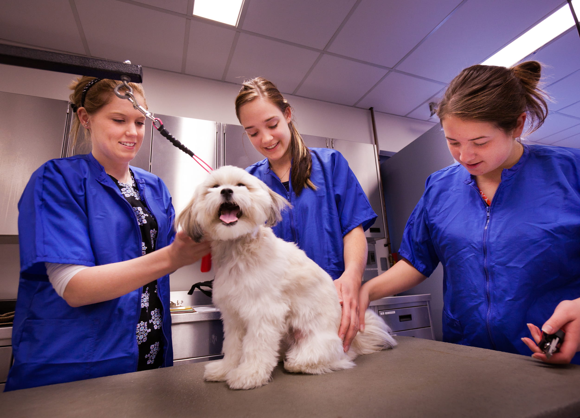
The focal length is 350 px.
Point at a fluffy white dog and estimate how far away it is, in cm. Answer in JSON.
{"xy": [267, 288], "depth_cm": 71.4}
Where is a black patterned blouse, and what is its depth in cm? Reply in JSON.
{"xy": [149, 289], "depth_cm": 91.0}
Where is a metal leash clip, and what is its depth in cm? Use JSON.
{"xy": [133, 100], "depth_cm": 55.8}
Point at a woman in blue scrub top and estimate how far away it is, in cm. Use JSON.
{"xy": [95, 253], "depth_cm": 80.3}
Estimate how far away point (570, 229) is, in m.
0.75
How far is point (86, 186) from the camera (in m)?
0.84
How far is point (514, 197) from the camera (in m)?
0.84
